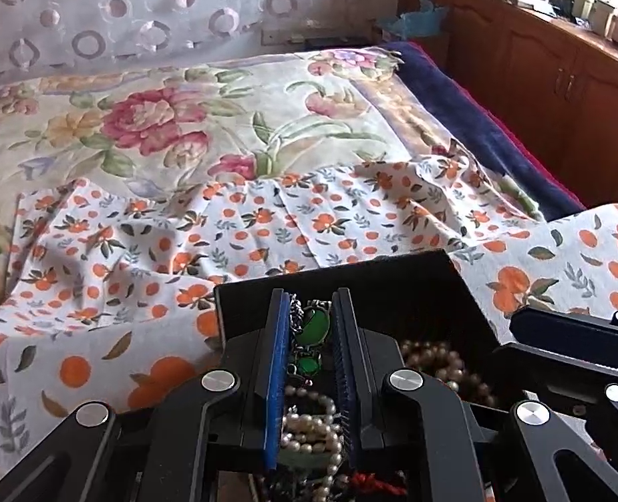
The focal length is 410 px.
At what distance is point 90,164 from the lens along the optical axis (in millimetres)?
774

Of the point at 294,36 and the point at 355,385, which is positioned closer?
the point at 355,385

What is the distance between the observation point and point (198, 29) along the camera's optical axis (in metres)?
1.659

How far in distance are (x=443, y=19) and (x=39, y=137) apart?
167.0 cm

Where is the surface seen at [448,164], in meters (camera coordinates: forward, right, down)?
(0.782, 0.282, -0.170)

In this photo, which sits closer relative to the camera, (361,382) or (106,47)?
(361,382)

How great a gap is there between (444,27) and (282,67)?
966mm

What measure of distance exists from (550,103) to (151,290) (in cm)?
142.3

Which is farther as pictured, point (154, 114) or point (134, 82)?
point (134, 82)

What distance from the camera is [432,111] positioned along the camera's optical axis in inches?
40.14

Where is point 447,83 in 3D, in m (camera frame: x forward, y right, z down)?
(1.089, 0.411, -0.484)

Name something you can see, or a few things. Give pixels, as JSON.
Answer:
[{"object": "green-stone necklace", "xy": [313, 326]}]

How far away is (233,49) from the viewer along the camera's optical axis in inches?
70.55

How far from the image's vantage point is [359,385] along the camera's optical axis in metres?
0.083

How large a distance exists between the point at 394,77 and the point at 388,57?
0.398ft

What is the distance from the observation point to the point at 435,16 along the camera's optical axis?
1.547 m

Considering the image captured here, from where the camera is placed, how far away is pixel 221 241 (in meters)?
0.652

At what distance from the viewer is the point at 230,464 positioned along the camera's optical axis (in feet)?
0.236
